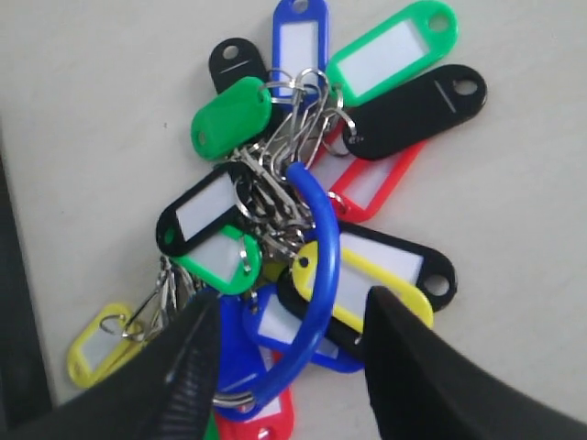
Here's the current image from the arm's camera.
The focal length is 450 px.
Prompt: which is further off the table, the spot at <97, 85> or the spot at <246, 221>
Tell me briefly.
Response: The spot at <246, 221> is higher.

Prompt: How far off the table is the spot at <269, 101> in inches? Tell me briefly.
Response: It's 0.8 in up.

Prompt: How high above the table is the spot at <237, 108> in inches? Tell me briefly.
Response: Its height is 0.7 in.

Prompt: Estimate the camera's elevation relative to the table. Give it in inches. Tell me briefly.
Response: The camera is at 6.1 in.

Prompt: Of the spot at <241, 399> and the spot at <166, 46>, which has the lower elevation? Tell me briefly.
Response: The spot at <166, 46> is lower.

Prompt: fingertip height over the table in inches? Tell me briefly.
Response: The tips are 1.8 in up.

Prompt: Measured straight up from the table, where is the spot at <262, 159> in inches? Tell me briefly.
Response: Its height is 0.8 in.

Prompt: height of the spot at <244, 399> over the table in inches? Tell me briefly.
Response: It's 1.4 in up.

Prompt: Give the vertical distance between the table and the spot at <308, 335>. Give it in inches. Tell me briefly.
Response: It's 1.5 in up.

